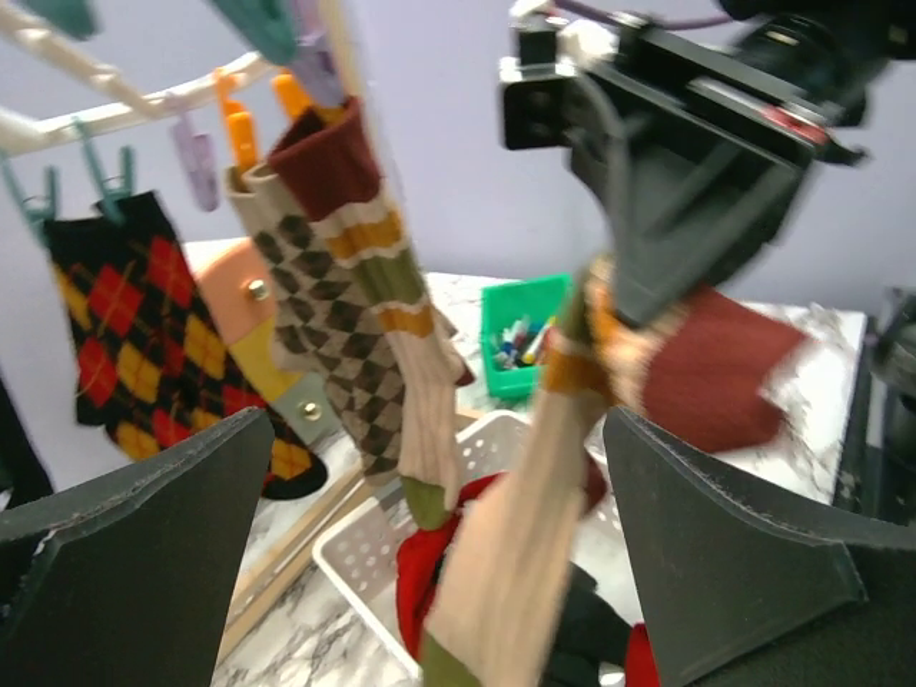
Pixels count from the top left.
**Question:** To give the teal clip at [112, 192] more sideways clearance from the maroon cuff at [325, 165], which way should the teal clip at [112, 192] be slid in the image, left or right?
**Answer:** left

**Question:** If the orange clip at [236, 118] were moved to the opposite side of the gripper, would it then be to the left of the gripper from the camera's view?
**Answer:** no

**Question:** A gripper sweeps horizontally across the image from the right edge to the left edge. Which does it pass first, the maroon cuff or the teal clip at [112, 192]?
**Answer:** the maroon cuff

